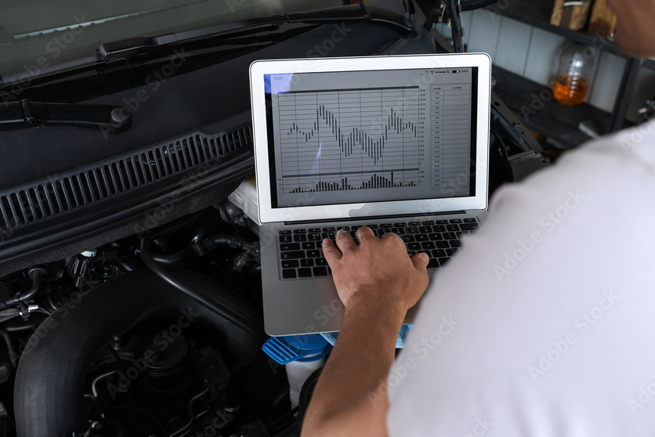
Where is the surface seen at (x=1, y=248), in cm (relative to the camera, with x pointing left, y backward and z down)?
(45, -82, 4)

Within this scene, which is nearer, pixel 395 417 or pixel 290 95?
pixel 395 417

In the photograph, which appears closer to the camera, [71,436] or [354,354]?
[354,354]

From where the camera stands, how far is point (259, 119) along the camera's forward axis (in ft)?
3.23

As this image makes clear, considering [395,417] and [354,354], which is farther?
[354,354]

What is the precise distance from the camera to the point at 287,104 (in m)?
0.99

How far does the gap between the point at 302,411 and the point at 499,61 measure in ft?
9.15

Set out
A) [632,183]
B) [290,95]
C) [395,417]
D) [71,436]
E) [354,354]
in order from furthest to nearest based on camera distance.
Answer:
1. [290,95]
2. [71,436]
3. [354,354]
4. [395,417]
5. [632,183]

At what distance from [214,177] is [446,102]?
428 millimetres

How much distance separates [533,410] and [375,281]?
1.41 ft

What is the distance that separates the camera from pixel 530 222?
0.37 meters

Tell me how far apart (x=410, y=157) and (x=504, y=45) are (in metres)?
2.37

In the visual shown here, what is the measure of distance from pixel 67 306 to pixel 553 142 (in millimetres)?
2301

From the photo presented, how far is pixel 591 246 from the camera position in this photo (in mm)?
355

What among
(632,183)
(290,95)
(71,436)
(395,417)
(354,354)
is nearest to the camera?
(632,183)

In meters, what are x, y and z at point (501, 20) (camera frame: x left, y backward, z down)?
(-0.93, -3.07, -1.06)

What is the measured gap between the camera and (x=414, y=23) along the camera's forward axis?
1265 mm

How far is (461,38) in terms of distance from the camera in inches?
49.4

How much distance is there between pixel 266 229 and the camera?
1034 millimetres

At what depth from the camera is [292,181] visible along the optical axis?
103 centimetres

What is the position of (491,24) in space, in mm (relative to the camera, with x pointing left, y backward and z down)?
(-900, -3150, -1062)

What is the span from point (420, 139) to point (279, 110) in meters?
0.26

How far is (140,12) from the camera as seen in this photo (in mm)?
1058
